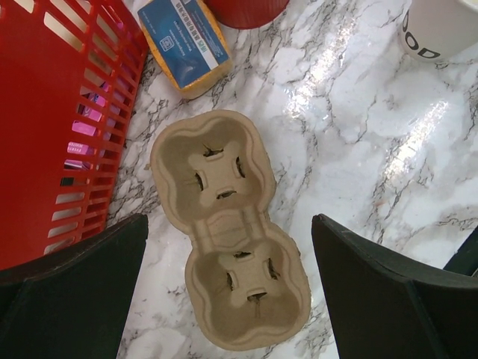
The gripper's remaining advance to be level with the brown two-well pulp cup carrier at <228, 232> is 0.053 m.
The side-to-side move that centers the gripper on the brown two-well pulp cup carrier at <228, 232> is 0.005 m left.
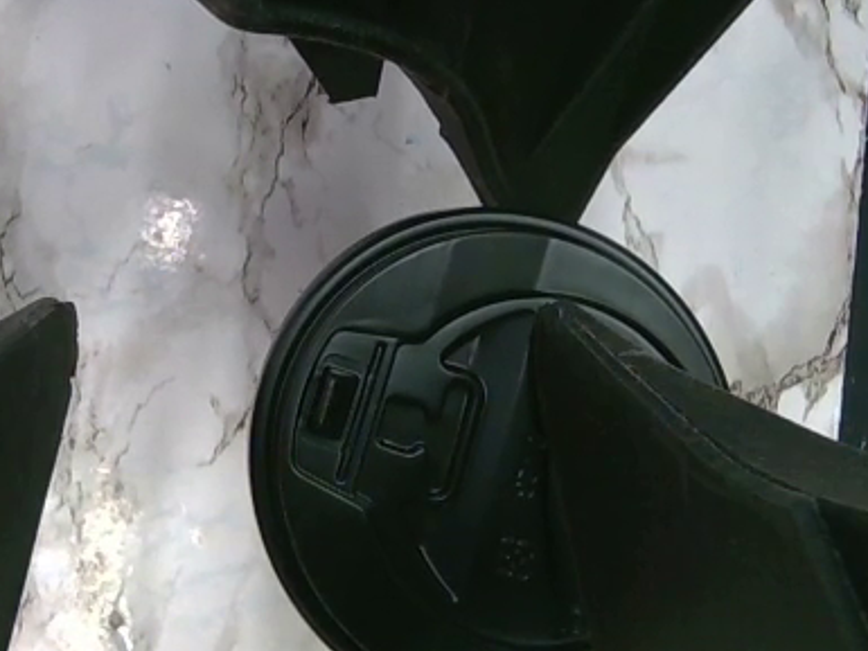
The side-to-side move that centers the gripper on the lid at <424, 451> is 0.021 m right.
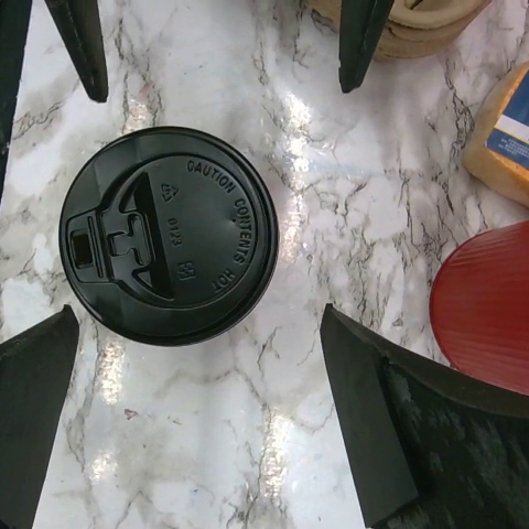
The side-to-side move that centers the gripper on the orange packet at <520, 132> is 0.187 m right.
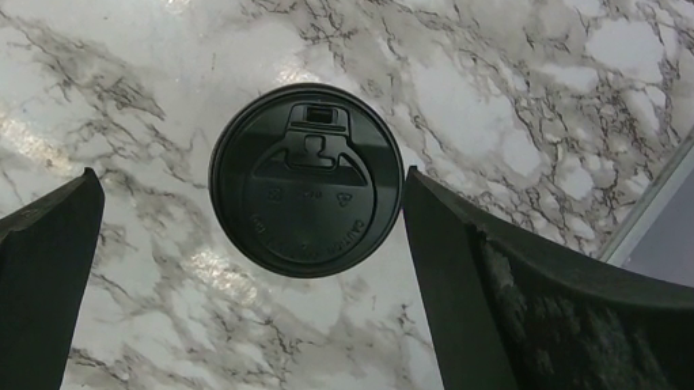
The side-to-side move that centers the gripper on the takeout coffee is 0.021 m right.
